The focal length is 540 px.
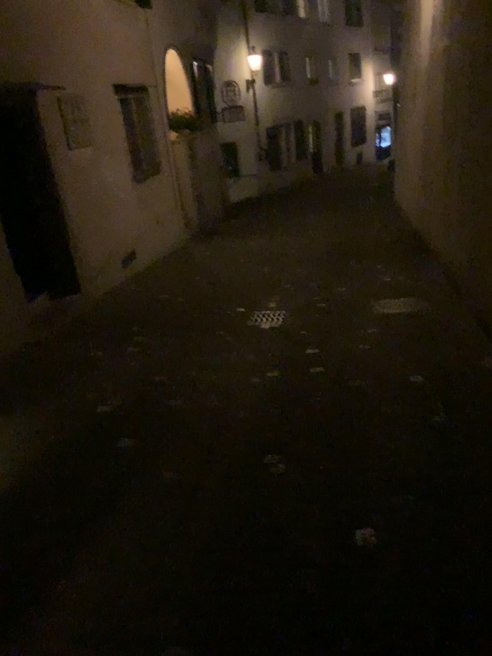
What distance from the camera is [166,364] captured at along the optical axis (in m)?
4.28

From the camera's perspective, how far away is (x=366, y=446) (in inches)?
109

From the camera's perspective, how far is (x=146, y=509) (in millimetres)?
2479

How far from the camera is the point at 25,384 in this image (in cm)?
403

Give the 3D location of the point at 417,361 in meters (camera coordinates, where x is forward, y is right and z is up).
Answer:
(3.78, 1.20, -0.28)

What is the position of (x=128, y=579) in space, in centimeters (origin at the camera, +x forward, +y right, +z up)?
(206, -44, -98)

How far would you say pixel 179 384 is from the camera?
3881 mm

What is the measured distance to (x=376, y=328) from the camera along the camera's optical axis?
4477 mm

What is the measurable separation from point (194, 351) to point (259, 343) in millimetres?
539

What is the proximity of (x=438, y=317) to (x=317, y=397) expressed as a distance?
1.61 m

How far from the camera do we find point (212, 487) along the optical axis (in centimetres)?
261

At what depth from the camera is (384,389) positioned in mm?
3385

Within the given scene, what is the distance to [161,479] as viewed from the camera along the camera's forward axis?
2.72 meters

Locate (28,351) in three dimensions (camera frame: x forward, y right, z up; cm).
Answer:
(484, -193, -27)
